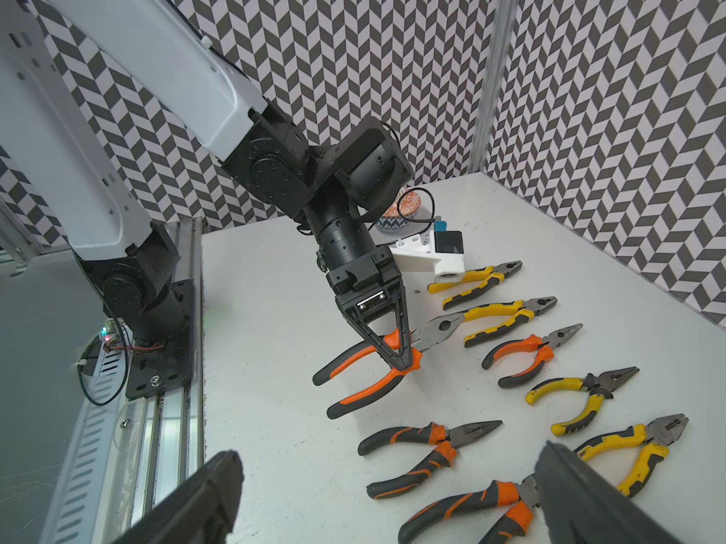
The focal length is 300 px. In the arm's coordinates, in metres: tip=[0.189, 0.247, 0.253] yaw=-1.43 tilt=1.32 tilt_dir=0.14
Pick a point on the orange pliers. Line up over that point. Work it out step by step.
Orange pliers: at (439, 329)
Spot straight below the gripper: below the picture
Gap right in the picture ≈ 0.078 m
Gap up in the picture ≈ 0.181 m
Picture right, in the arm's axes = (cos(yaw), sin(yaw)) = (cos(-1.43), sin(-1.43)) = (0.140, -0.990)
Picture up, in the arm's axes = (-sin(yaw), cos(yaw)) = (0.990, 0.140)
Move = gap right × picture right + gap up × picture up = 0.078 × (0.140, -0.990) + 0.181 × (0.990, 0.140) = (0.190, -0.052) m
New position = tip + move = (0.189, 0.247) + (0.190, -0.052) = (0.379, 0.195) m
Length of the move = √(0.190² + (-0.052)²) = 0.197 m
Lined up to begin with (within 0.02 m)? 0.197 ≥ 0.02, so no
